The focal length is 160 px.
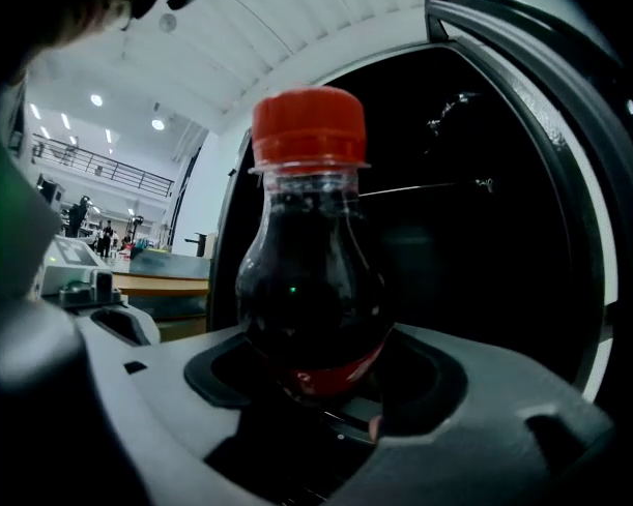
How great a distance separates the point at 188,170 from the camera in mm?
4676

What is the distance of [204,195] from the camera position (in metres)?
1.524

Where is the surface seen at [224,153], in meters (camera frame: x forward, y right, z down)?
(1.440, -1.055, -1.122)

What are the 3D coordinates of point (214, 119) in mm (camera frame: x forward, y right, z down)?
(1657, -1550, -2004)

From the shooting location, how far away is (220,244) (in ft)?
0.678

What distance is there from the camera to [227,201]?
216 mm

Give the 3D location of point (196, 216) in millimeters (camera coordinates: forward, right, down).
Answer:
(1557, -1420, -417)

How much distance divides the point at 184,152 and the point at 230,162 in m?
6.449

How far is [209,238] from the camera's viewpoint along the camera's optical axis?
1.055 meters

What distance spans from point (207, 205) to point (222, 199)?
1.249ft

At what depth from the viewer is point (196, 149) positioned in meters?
4.451

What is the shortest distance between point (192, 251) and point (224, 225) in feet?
5.708

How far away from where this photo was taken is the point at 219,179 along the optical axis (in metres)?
1.336

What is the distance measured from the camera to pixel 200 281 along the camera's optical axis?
742mm

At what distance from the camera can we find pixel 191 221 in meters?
1.675
